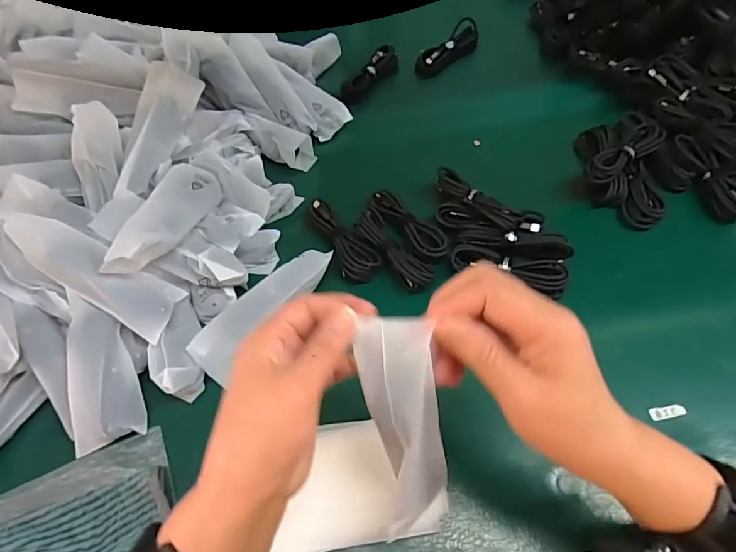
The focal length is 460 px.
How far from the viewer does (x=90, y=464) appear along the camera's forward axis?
37.9cm

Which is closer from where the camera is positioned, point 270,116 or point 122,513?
point 122,513

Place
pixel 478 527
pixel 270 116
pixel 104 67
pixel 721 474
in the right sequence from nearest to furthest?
pixel 721 474 → pixel 478 527 → pixel 104 67 → pixel 270 116

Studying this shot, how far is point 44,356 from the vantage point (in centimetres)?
39.5

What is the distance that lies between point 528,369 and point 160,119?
1.401 ft

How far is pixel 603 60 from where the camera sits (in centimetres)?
59.2

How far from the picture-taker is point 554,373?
22.5 centimetres

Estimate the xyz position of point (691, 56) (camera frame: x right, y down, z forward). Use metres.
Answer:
(0.390, -0.264, 0.550)

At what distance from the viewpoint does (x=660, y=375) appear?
39.8 cm

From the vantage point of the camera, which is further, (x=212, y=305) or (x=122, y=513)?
(x=212, y=305)

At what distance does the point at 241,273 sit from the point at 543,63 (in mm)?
525

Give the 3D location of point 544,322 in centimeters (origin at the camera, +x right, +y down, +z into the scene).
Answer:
(8.7, 2.3, 22.5)

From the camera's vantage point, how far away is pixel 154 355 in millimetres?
407

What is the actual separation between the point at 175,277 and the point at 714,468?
1.422ft

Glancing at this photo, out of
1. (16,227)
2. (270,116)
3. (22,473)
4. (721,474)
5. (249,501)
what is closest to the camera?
(249,501)

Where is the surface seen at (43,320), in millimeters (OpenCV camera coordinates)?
(-285, 39, 404)

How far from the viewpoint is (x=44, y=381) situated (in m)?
0.390

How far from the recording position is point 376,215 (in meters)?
0.496

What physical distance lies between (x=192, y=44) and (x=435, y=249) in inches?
14.86

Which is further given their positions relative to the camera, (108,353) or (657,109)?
(657,109)

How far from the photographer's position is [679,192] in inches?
19.72

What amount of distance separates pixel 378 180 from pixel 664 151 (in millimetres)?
408
